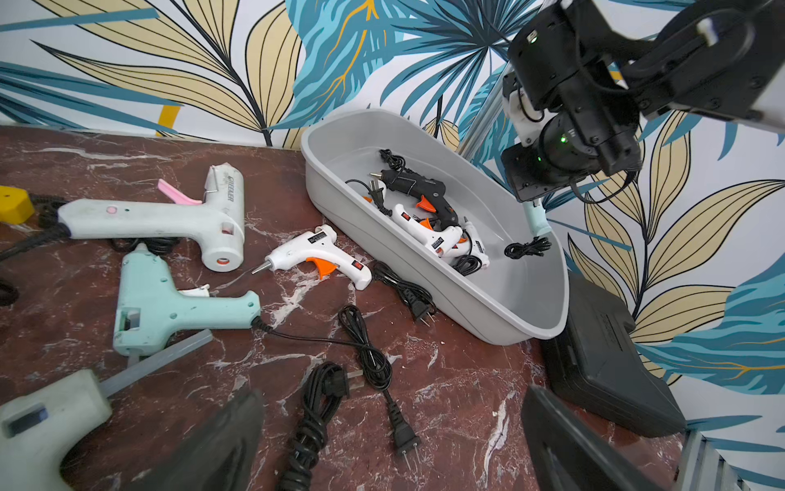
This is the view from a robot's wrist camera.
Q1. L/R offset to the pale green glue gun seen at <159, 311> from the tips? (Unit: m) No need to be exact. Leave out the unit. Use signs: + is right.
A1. -0.21

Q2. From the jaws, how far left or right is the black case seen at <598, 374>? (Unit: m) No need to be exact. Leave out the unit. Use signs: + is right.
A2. +0.29

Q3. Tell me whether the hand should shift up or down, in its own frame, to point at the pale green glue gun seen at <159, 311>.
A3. down

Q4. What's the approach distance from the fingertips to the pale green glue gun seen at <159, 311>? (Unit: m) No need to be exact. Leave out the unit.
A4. 0.13

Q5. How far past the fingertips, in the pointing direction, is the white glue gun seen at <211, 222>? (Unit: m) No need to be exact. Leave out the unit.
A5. 0.22

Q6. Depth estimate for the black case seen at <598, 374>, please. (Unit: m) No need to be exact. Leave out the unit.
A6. 0.38

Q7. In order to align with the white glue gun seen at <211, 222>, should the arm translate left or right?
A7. left

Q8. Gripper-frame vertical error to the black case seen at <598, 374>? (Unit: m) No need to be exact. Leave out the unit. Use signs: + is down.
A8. +0.23

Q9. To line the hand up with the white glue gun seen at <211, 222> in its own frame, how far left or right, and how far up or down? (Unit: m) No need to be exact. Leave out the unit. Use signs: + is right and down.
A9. (-0.20, +0.03)

